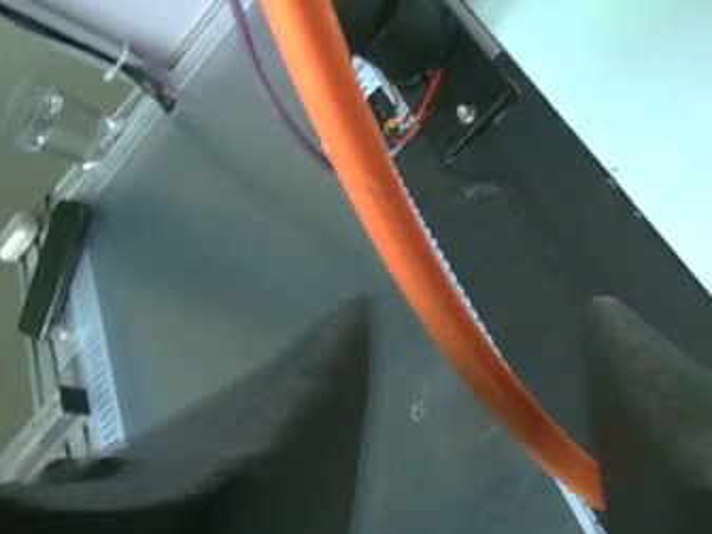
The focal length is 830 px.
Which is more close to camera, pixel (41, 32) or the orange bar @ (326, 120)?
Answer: It's the orange bar @ (326, 120).
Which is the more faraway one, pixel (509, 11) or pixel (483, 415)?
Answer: Pixel (509, 11) is farther.
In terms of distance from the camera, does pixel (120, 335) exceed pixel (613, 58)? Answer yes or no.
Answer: Yes.
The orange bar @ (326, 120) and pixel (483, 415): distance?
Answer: My estimate is 16.6 inches.
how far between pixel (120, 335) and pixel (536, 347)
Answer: I get 19.1 inches.
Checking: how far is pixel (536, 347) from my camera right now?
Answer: Maybe 19.3 inches.
